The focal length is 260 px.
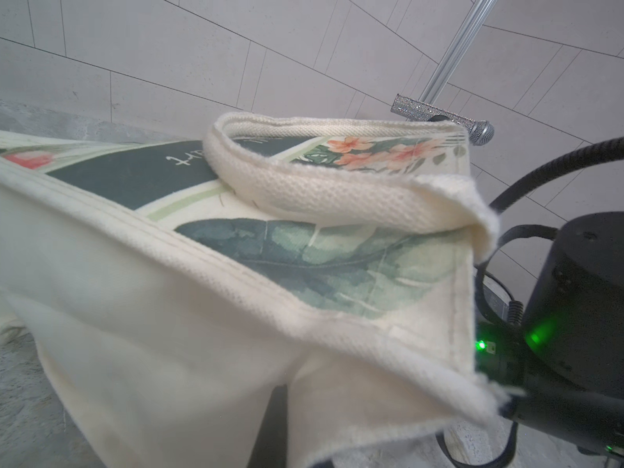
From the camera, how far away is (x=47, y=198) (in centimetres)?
9.7

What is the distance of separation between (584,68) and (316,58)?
0.580 m

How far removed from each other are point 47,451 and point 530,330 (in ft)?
0.955

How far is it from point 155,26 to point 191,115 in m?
0.144

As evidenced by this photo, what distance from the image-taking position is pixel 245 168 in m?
0.120

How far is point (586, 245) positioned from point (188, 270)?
0.565 feet

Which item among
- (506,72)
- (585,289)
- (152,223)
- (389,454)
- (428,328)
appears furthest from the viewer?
(506,72)

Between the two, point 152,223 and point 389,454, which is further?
point 389,454

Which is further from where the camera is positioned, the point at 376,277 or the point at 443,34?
the point at 443,34

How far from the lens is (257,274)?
8.2cm

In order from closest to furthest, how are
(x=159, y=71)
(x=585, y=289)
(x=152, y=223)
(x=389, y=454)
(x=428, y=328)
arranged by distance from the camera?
1. (x=428, y=328)
2. (x=152, y=223)
3. (x=585, y=289)
4. (x=389, y=454)
5. (x=159, y=71)

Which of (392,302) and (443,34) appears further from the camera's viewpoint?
(443,34)

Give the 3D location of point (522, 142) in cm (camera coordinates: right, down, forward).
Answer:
(53.0, -21.7, 71.4)

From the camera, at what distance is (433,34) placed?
74.5 cm

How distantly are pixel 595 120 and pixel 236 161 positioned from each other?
828 millimetres

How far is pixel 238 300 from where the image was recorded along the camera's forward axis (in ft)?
0.259

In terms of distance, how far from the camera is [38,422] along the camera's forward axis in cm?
14.1

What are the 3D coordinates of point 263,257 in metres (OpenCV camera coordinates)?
(-0.018, 0.008, 0.093)

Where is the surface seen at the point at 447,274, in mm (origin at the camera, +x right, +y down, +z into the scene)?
(39, 11, 78)

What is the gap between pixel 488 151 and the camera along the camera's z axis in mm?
771

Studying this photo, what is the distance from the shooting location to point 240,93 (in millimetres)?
574

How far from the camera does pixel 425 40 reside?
2.438 feet

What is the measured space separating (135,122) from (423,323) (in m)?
0.614
